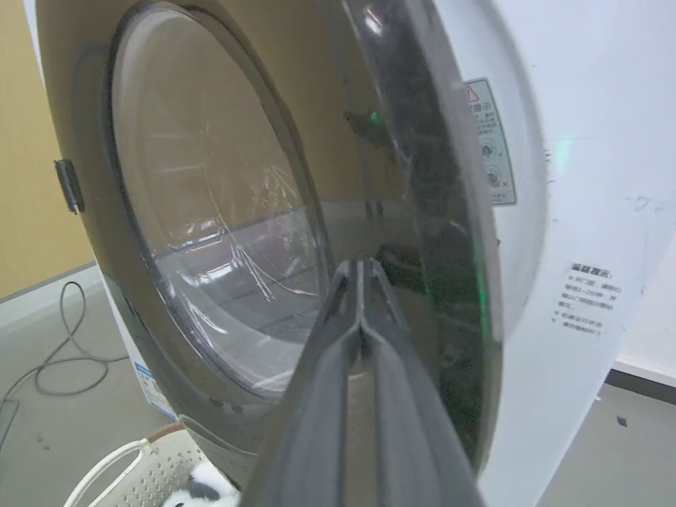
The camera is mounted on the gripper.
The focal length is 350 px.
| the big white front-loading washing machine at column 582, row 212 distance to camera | 19.0 centimeters |
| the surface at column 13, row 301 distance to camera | 91.0 centimeters |
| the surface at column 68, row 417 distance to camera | 67.3 centimeters |
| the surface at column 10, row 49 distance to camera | 74.7 centimeters |
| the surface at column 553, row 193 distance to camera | 19.4 centimeters |
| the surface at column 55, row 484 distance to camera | 55.9 centimeters |
